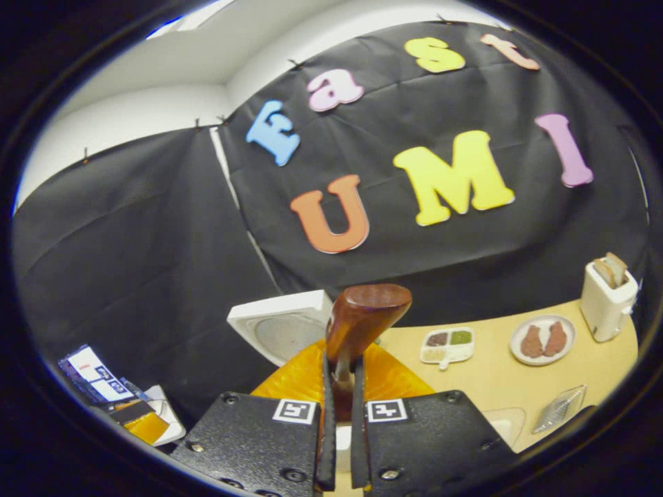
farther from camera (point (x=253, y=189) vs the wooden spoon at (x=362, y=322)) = Point (x=253, y=189)
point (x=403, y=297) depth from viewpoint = 79 mm
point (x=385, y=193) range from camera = 739 mm
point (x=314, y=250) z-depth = 919 mm
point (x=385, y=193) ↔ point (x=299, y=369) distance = 732 mm
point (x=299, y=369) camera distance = 97 mm
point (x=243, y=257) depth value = 1008 mm
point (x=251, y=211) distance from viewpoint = 970 mm
